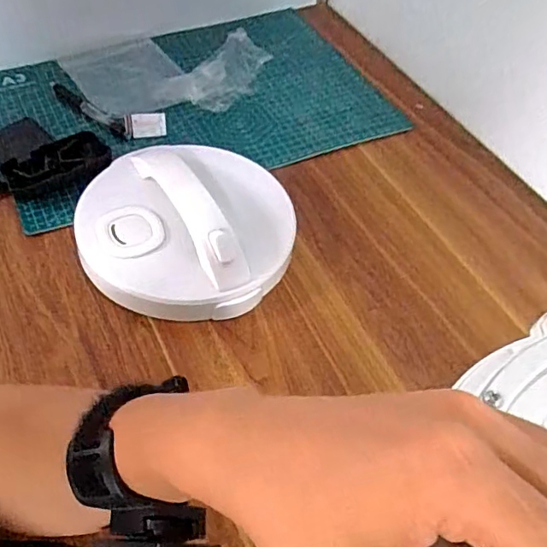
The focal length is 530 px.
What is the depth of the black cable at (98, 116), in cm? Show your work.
Edges: (55, 96), (166, 129)
Actual size ≈ 13.3 cm
Size in the image = √((166 − 55)² + (129 − 96)²) = 116 px
Depth = focal length × actual size ÷ size in the image = 530 × 13.3 ÷ 116 = 60.8 cm
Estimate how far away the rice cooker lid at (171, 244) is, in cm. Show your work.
Edges: (73, 233), (296, 233)
Actual size ≈ 20.6 cm
Size in the image = 296 − 73 = 223 px
Depth = focal length × actual size ÷ size in the image = 530 × 20.6 ÷ 223 = 49.0 cm
